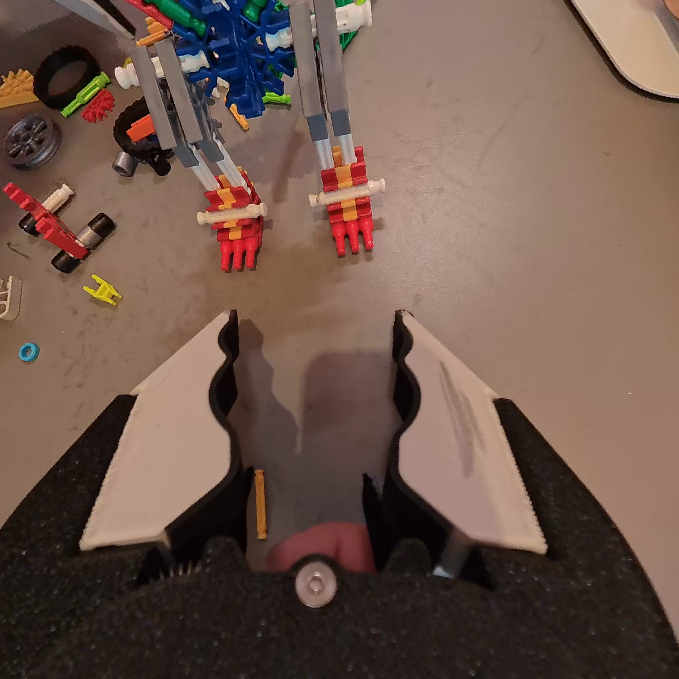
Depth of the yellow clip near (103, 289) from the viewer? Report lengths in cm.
18 centimetres
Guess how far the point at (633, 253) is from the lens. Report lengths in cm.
15 centimetres
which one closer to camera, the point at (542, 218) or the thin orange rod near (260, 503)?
The thin orange rod near (260, 503)
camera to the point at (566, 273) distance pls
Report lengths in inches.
6 inches
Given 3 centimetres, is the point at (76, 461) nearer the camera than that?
Nope
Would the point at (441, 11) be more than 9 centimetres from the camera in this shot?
Yep
